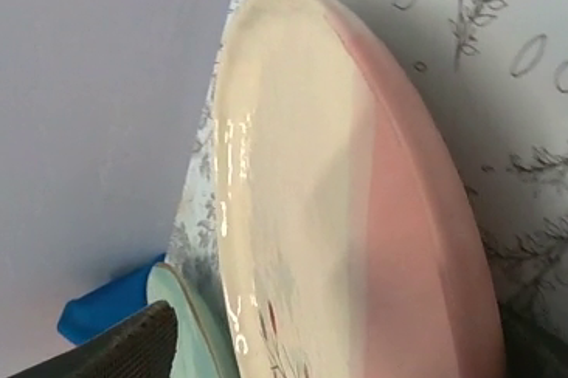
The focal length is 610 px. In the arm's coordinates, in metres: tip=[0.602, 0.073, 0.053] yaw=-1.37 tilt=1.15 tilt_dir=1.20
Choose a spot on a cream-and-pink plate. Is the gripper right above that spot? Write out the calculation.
Cream-and-pink plate: at (360, 305)
Where the gripper would land: (399, 296)
Error right in the picture: about -0.022 m
Error up in the picture: about -0.013 m
Picture right, in the arm's axes = (cos(yaw), sin(yaw)) = (cos(-1.37), sin(-1.37)) = (0.199, -0.980)
Picture up, in the arm's axes = (-sin(yaw), cos(yaw)) = (0.980, 0.199)
Move = error right * picture right + error up * picture up = -0.022 * (0.199, -0.980) + (-0.013) * (0.980, 0.199) = (-0.017, 0.019) m
Target = tip + move = (0.602, 0.073) + (-0.017, 0.019) = (0.585, 0.092) m
Length of the move = sqrt((-0.017)^2 + 0.019^2) = 0.025 m
Lined up (within 0.02 m)? 0.025 >= 0.02, so no
